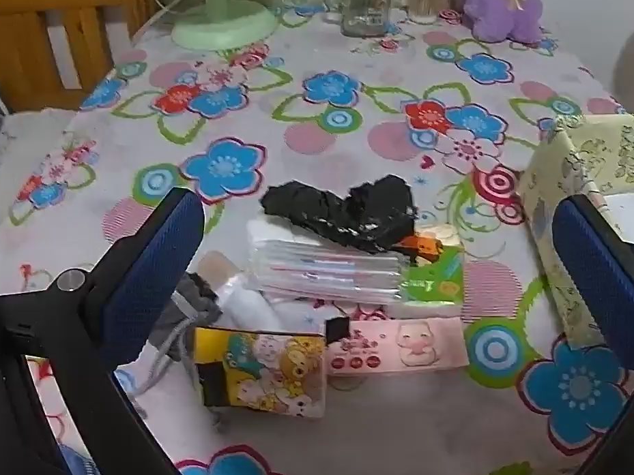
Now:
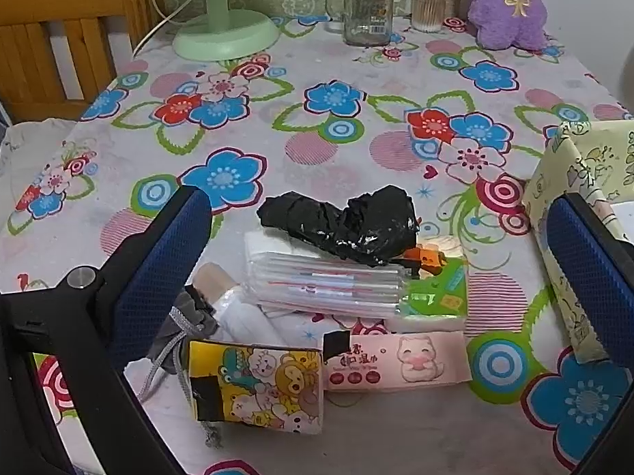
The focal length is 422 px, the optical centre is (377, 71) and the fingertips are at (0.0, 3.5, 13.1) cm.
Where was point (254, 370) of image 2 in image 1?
[259, 355]
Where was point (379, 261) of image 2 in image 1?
[379, 248]
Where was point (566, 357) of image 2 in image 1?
[560, 343]
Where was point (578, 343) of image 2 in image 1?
[571, 330]
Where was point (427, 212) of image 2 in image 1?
[424, 202]
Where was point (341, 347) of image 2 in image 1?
[342, 332]
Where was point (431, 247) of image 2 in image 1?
[429, 235]
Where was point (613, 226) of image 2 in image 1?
[609, 219]
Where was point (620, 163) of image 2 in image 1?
[613, 155]
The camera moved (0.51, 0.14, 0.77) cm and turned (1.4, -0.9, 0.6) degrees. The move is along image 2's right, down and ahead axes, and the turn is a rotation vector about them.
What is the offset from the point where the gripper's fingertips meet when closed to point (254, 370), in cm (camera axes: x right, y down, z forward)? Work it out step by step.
In image 1: (259, 355)
Lens distortion: too large to triangulate
Depth ≈ 17.5 cm
Right of the camera ≈ -6.5 cm
Down from the camera ≈ 15.9 cm
From the fingertips = (right, down, depth) − fingertips = (-6.5, 15.9, 17.5) − (0.0, 3.5, 13.1) = (-6.5, 12.4, 4.4) cm
If I closed now, would that point be between the fingertips? no
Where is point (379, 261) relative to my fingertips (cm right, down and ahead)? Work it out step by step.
In image 1: (379, 248)
Lens distortion: too large to triangulate
Depth ≈ 23.8 cm
Right of the camera ≈ 0.1 cm
Down from the camera ≈ 11.5 cm
From the fingertips = (right, down, depth) − fingertips = (0.1, 11.5, 23.8) − (0.0, 3.5, 13.1) = (0.1, 8.0, 10.7) cm
If I closed now, would that point be between the fingertips? no
